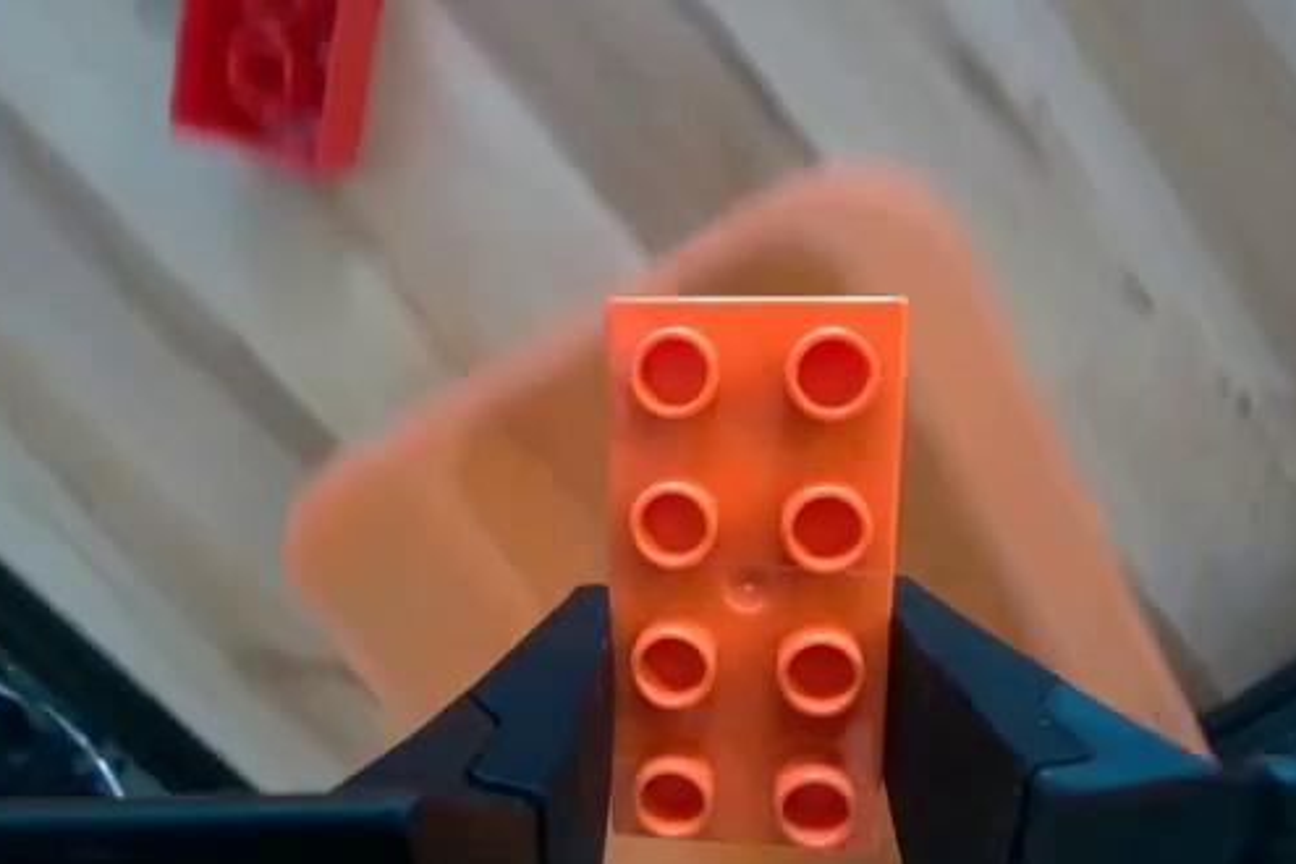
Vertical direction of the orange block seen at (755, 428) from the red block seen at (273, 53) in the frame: down
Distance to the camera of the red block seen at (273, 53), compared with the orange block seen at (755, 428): farther.
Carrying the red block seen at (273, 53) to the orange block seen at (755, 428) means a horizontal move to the right in the frame.
